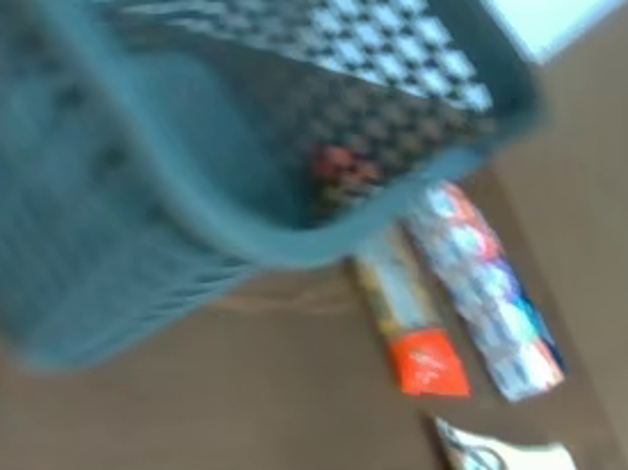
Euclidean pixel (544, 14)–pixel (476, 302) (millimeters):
417
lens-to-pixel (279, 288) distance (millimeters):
725
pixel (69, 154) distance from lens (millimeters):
359
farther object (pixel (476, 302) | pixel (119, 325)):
pixel (476, 302)
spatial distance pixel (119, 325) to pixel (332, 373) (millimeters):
330
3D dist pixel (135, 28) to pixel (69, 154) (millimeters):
334
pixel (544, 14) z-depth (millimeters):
1041
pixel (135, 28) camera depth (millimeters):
658
